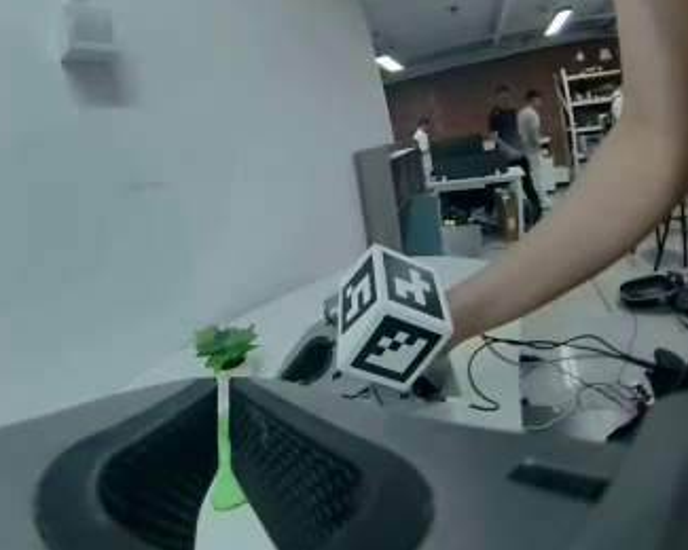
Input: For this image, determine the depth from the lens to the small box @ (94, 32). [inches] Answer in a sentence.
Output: The distance from the camera to the small box @ (94, 32) is 11 in.
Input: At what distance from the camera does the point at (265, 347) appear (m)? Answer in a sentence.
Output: The range from the camera to the point at (265, 347) is 0.56 m.
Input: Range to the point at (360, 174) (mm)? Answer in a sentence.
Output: In camera coordinates, the point at (360, 174) has a depth of 1378 mm.
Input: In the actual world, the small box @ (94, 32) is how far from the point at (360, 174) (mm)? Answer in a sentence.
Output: In the real scene, the small box @ (94, 32) and the point at (360, 174) are separated by 1178 mm, point to point.
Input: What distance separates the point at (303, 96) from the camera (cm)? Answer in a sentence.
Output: Along the camera's viewing axis, the point at (303, 96) is 96 cm out.
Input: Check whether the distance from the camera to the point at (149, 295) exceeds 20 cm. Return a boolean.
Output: True
